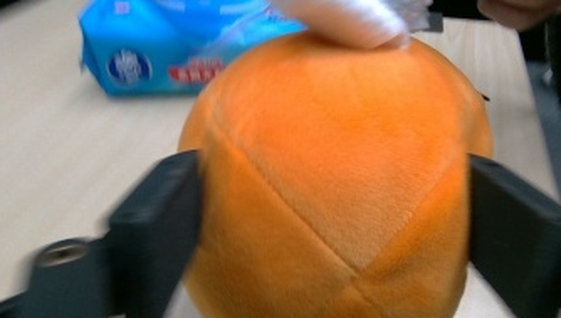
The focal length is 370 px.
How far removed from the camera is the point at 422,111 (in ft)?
0.270

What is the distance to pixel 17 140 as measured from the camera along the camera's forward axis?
0.283 meters

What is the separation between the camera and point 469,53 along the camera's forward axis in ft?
1.107

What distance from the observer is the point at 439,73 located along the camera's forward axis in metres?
0.097

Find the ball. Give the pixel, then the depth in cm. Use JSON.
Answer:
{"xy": [340, 192], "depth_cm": 7.6}

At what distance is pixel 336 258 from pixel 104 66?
0.279 metres

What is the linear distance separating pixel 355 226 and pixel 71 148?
0.260m

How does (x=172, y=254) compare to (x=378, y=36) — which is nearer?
(x=172, y=254)

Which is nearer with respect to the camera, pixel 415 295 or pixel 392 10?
pixel 415 295

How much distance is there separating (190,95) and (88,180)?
0.356 ft

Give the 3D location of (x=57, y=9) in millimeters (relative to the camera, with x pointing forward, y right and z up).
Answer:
(476, -289, 195)

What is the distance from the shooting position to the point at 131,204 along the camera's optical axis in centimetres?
6.8

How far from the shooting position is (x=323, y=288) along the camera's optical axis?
7.4 centimetres

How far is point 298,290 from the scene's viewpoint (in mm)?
76

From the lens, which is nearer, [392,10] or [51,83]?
[392,10]

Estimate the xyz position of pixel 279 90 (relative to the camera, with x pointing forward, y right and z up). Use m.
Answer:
(0.087, 0.000, 0.017)

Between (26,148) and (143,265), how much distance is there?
0.881 feet

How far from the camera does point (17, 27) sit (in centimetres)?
44.0
